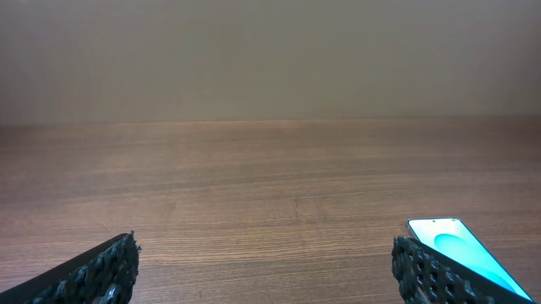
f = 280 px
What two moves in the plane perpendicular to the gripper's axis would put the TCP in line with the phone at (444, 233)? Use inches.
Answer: You'd move 8 in right and 6 in down.
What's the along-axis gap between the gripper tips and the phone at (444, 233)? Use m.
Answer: 0.18 m more.
